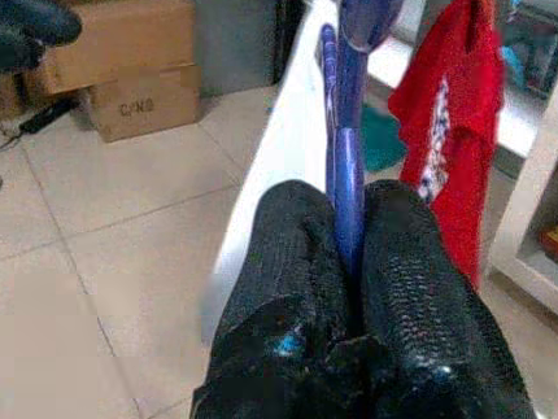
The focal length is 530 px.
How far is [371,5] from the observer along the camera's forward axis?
0.211 feet

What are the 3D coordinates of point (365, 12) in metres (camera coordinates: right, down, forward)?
(0.011, -0.026, 0.066)

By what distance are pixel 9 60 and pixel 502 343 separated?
0.194 meters

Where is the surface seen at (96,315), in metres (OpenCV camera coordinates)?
(-0.378, 0.218, 1.127)

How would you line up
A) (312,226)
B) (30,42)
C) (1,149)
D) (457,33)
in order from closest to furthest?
(312,226), (30,42), (457,33), (1,149)

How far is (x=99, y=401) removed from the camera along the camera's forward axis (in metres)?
0.981

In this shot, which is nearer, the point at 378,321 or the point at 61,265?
the point at 378,321

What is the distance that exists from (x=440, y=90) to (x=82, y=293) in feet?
2.997

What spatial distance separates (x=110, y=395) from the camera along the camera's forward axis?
3.255 feet

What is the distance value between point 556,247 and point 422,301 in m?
1.260

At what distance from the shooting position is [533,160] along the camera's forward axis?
101.2 cm

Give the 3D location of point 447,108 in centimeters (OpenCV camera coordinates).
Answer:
(16.8, -10.1, 50.9)

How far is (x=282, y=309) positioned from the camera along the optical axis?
64mm

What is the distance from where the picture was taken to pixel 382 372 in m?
0.060

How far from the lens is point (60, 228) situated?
52.38 inches

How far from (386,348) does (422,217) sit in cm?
2.7

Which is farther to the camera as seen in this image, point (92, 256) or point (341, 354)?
point (92, 256)

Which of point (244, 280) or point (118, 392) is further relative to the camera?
point (118, 392)

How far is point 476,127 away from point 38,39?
312 mm

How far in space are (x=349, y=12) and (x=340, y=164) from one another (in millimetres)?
25

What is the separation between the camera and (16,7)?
0.205m

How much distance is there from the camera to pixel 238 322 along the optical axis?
0.066m

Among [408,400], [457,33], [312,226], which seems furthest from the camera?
[457,33]
